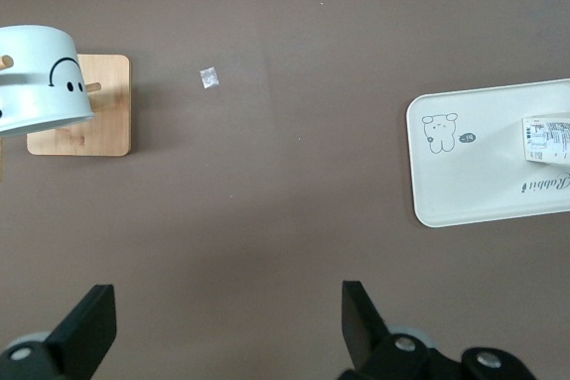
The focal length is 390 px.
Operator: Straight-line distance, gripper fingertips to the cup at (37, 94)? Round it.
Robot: around 11 inches
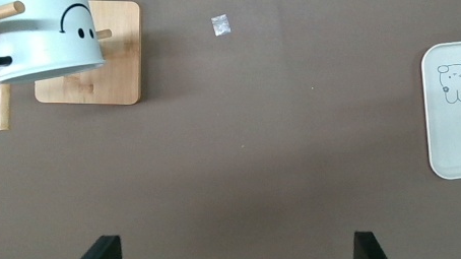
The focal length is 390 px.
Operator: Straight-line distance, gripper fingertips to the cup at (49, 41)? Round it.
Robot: around 11 inches
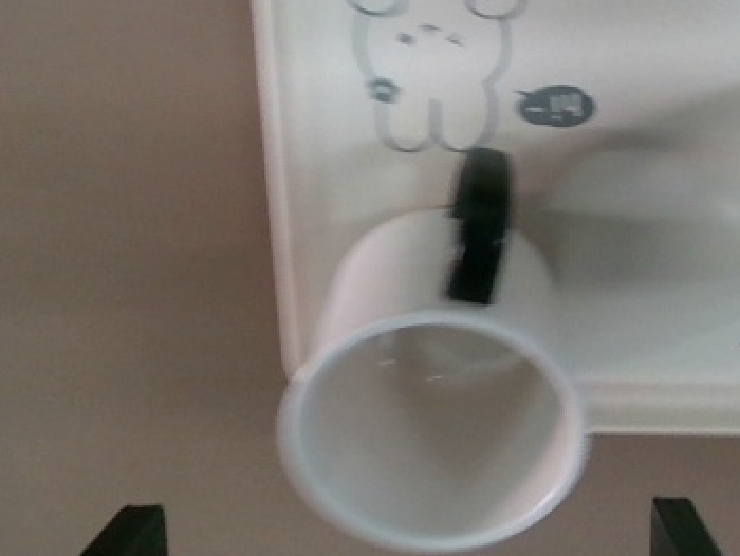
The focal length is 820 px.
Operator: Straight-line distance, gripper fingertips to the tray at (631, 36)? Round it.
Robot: around 7 inches
